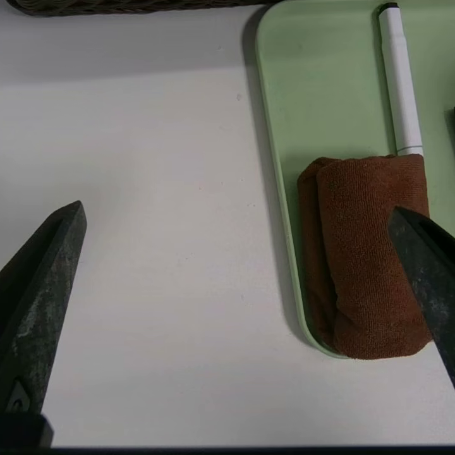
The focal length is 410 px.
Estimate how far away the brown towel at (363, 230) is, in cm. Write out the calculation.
True size ~ 12.5 cm
Endpoints: (361, 159), (368, 358)
Size in pixels = sqrt((368 - 361)**2 + (358 - 159)**2) = 199 px
Depth = focal length * true size / size in pixels = 410 * 12.5 / 199 = 25.8 cm
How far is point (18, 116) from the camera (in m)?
0.279
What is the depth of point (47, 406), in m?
0.264
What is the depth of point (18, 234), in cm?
27.1
